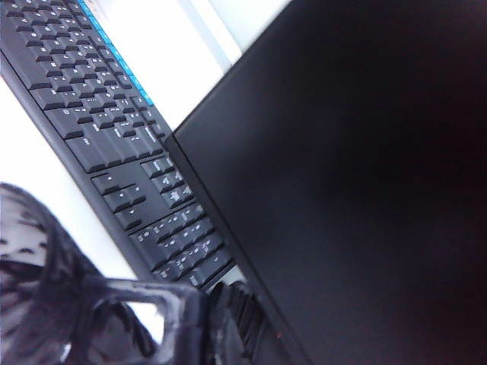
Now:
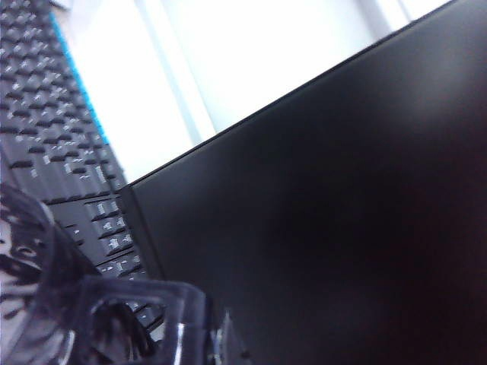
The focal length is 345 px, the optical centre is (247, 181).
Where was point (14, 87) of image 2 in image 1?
[52, 66]
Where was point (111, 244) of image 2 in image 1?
[172, 197]
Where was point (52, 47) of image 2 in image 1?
[80, 22]
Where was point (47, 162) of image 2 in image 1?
[97, 130]
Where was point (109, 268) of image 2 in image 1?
[175, 218]
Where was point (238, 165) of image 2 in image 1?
[269, 82]
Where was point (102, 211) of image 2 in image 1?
[158, 168]
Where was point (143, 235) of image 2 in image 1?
[194, 179]
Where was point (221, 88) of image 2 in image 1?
[251, 21]
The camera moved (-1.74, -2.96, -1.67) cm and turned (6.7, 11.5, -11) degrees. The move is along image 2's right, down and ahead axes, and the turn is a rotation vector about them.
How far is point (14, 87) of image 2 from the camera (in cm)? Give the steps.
In image 1: (52, 66)
Lens distortion: small
Without the rotation = (52, 66) rotated by (-6.7, -11.5, 11) degrees = (-15, 52)
Parallax in y = 52 − 87 = -35 px
Pixels from centre = 52 − 181 = -129 px
Depth = (focal length × move down − pixels from centre × move ahead) ÷ parallax = (345 × (-2.96) − (-129) × (-1.67)) ÷ (-35) = (-1021.2 − 215.43) ÷ (-35) = -1236.63 ÷ (-35) = 35.3 cm
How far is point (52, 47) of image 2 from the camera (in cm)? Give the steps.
In image 1: (80, 22)
Lens distortion: small
Without the rotation = (80, 22) rotated by (-6.7, -11.5, 11) degrees = (31, 17)
Parallax in y = 17 − 47 = -30 px
Pixels from centre = 17 − 181 = -164 px
Depth = (focal length × move down − pixels from centre × move ahead) ÷ parallax = (345 × (-2.96) − (-164) × (-1.67)) ÷ (-30) = (-1021.2 − 273.88) ÷ (-30) = -1295.08 ÷ (-30) = 43.2 cm
